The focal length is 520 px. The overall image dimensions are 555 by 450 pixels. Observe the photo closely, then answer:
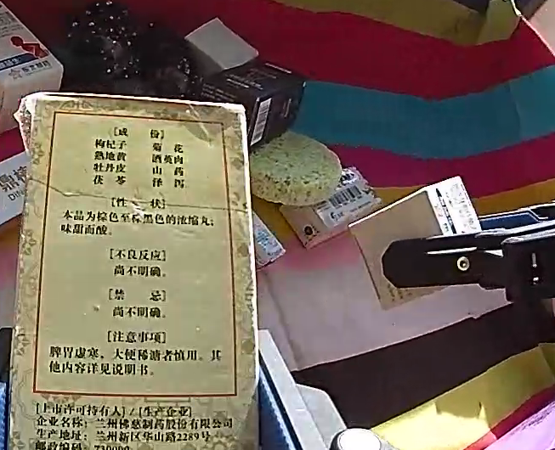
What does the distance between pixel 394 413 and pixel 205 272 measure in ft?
0.787

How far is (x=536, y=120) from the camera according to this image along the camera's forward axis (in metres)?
0.466

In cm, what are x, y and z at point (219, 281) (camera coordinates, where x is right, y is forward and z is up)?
(-1.2, 11.0, -1.2)

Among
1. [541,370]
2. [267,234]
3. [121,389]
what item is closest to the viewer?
[121,389]

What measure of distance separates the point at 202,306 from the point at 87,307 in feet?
0.077

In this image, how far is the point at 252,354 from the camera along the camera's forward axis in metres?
0.106

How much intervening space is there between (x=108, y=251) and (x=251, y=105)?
20.1cm

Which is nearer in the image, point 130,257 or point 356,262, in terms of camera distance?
point 130,257

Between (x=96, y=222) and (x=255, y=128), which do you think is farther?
(x=255, y=128)

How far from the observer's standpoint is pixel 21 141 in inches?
9.93

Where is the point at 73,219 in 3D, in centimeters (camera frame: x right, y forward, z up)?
(-4.2, 10.2, 0.1)

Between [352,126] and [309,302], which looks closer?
[309,302]

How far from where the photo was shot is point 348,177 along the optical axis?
366 millimetres

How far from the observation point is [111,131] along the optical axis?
0.368 ft

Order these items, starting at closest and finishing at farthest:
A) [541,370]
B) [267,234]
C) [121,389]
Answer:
[121,389]
[267,234]
[541,370]

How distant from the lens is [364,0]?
41.2 cm

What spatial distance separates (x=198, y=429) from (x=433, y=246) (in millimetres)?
119

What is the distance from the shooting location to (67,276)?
0.321 ft

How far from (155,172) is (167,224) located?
0.041 feet

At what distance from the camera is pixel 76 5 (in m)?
0.299

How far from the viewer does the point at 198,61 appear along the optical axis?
32.3 cm

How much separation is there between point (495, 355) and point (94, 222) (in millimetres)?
382

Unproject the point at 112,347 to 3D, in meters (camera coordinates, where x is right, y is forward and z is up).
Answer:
(-0.031, 0.096, -0.024)
